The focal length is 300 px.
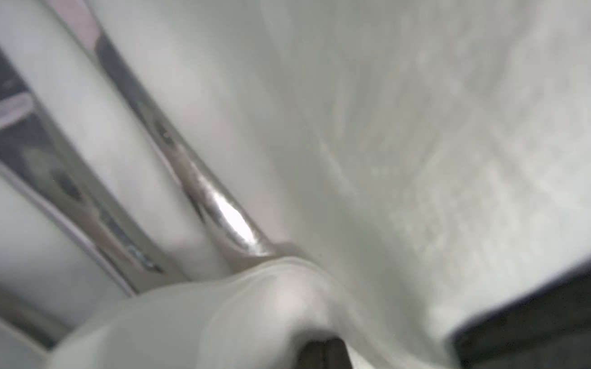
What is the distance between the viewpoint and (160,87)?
72mm

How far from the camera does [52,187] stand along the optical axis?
6.3cm

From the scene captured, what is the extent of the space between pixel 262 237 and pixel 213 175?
21mm

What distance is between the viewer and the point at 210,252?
0.260 ft

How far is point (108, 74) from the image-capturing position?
68 millimetres

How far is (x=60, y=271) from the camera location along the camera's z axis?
0.210 ft

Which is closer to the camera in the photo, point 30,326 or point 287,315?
point 30,326

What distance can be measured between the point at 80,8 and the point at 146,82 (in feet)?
0.054

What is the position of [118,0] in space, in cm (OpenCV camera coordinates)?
(-3.7, -3.6, 6.8)

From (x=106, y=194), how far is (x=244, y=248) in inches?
1.33

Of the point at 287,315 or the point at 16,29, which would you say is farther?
the point at 287,315

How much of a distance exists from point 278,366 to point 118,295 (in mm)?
47

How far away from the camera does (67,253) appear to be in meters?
0.065

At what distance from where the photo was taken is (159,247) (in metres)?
0.074

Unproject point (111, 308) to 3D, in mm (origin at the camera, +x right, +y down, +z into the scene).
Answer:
(-39, 25, 69)

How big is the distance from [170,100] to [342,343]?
7.6 cm

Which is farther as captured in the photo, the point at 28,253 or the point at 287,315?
the point at 287,315

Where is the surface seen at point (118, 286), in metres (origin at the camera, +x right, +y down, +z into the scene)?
(-0.038, 0.021, 0.069)

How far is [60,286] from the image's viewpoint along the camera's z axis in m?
0.064

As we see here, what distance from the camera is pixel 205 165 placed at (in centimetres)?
7.8

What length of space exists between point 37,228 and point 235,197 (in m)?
0.039
